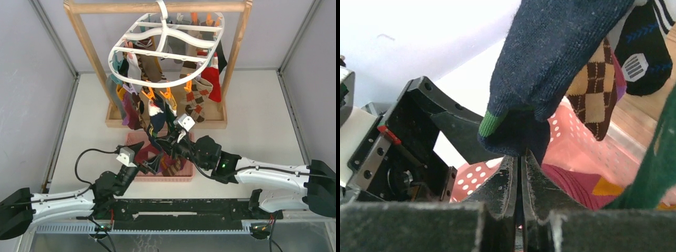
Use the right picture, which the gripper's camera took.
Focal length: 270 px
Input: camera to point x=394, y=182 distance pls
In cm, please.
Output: 19.9 cm
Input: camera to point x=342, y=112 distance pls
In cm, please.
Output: 16.9 cm
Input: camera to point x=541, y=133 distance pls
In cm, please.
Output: 14.2 cm
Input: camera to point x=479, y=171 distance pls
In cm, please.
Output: 37.5 cm
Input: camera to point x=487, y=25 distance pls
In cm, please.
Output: 70.7 cm
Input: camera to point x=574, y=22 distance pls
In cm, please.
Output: 9.3 cm
